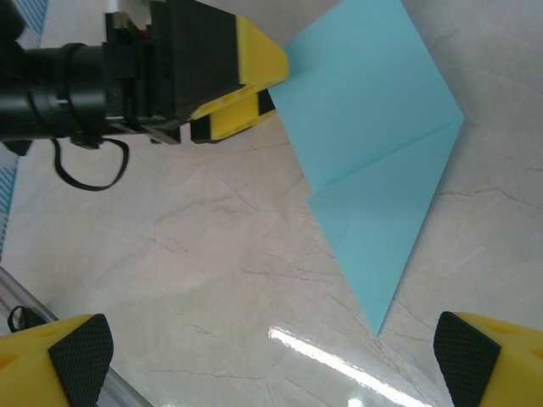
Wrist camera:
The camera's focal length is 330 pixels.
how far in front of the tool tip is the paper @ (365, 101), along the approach Approx. 14.4 cm
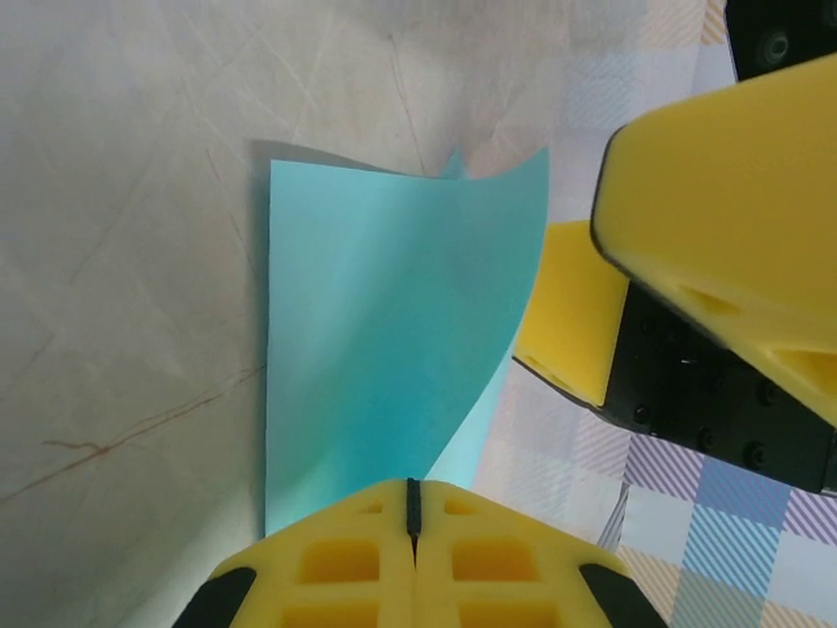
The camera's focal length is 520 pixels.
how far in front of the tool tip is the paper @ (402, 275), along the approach Approx. 4.1 cm
